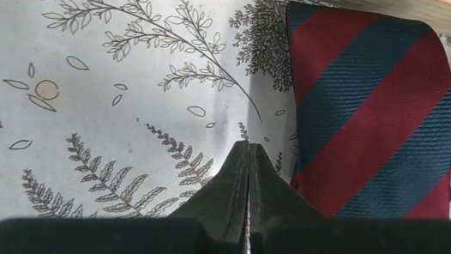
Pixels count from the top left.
hand lined up w/ the smooth fern-printed table cover at <92, 61> to within 4cm? Answer: no
Forward distance along the gripper's axis, fingertips to the smooth fern-printed table cover at <92, 61>, in cm? Round it. Just the number. Answer: 2
